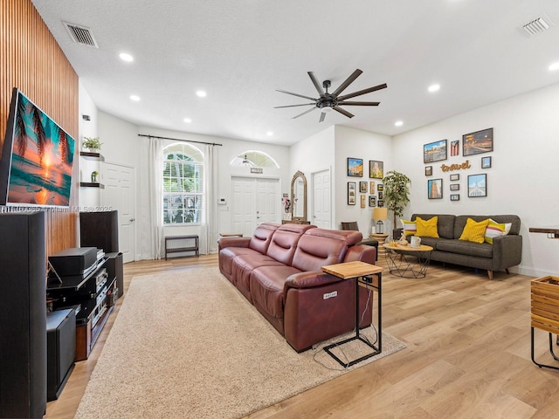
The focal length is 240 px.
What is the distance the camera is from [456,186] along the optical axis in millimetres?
5227

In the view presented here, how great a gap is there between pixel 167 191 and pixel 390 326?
5.64 metres

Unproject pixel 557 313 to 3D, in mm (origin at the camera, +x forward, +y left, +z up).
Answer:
(1665, -1922, -721)

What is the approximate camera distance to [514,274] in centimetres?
426

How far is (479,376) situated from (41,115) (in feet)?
13.6

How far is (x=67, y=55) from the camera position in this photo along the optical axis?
310cm

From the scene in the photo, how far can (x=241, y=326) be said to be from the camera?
8.03 ft

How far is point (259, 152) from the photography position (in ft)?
23.6

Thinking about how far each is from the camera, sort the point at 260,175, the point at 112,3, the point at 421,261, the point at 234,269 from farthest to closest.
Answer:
the point at 260,175 > the point at 421,261 > the point at 234,269 > the point at 112,3

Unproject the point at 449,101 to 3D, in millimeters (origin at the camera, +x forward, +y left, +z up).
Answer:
(4512, -3180, 2019)

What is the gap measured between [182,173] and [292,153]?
326 centimetres

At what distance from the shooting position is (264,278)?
8.15ft

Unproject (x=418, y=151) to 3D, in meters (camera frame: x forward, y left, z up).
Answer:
(5.98, -3.46, 1.44)

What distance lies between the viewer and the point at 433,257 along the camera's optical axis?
15.9 ft

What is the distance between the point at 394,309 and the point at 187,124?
546 centimetres

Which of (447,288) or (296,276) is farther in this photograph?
(447,288)

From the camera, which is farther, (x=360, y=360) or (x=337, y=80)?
(x=337, y=80)

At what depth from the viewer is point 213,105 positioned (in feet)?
15.0

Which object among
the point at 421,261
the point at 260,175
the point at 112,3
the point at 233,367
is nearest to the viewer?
the point at 233,367

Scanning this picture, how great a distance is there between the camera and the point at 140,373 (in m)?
1.77

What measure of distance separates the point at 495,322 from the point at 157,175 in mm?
6484

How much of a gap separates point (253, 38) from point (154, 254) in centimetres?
506

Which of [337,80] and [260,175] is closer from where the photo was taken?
[337,80]
